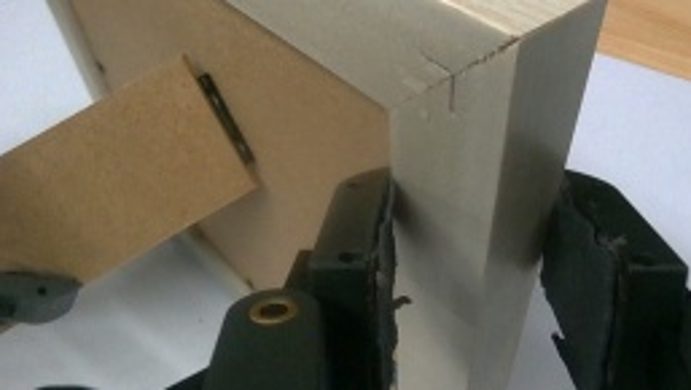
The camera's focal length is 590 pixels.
> Is pixel <428, 197> nearer to the camera than pixel <194, 313>, or the other way round?
pixel <428, 197>
> Looking at this photo, is pixel <154, 176> or pixel <224, 367> farther from where the picture was taken?
pixel <154, 176>
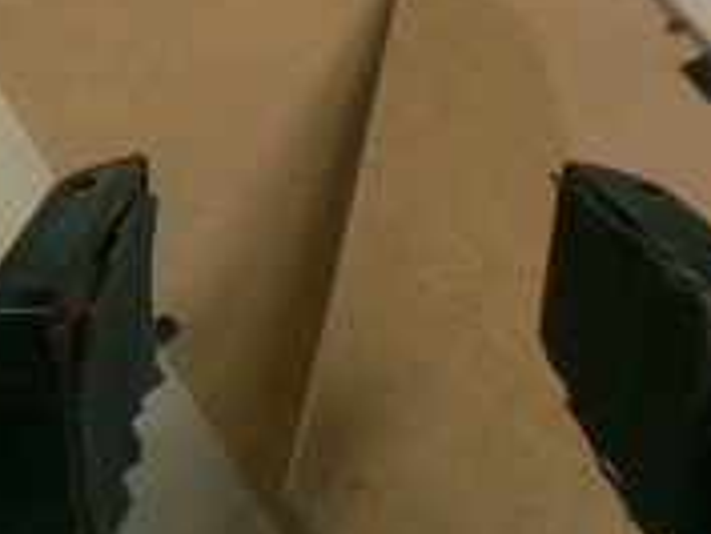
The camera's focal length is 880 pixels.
> Is pixel <6, 162> nearer to the camera than pixel <243, 150>, or the other way round?
pixel <6, 162>
> Looking at this photo, is pixel <439, 383> or pixel <42, 22> farther from where the picture was taken?
pixel <42, 22>
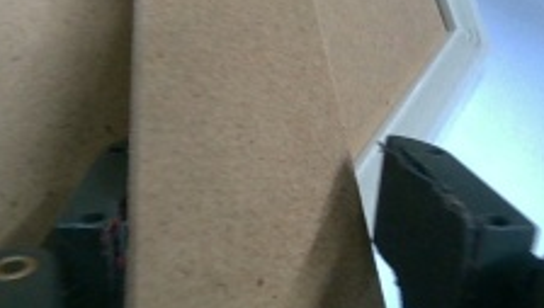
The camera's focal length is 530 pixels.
> Is pixel <248, 156> nearer to the camera than pixel <8, 297>, or the other way round?
pixel <8, 297>
> Looking at this photo, is pixel <78, 120> or pixel <154, 192> farther from where the picture was taken?
pixel <78, 120>
